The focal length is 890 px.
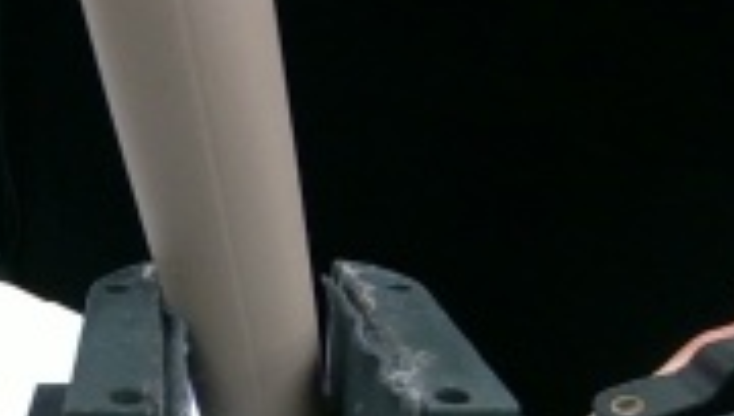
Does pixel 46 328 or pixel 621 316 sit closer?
pixel 46 328

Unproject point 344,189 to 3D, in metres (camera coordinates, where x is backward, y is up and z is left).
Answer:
(-1.180, 0.023, 0.033)

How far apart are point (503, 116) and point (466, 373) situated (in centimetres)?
102.2

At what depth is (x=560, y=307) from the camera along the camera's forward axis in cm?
111.6

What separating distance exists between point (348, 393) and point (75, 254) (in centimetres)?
134.3

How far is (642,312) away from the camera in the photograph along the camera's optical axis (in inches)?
42.73

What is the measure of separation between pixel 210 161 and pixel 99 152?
1.26m

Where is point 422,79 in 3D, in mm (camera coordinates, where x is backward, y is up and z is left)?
(-1115, 152, -60)

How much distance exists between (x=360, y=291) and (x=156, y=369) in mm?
29

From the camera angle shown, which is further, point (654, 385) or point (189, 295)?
point (654, 385)

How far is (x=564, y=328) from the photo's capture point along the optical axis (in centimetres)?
112.1

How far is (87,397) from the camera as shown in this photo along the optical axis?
7.3 cm

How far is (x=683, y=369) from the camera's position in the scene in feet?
0.54

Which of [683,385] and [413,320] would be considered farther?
[683,385]

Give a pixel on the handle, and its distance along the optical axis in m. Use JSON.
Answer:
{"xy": [193, 91], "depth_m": 0.084}

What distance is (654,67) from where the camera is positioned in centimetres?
102.5

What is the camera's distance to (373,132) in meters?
1.15

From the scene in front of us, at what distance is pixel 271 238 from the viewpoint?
0.302 ft
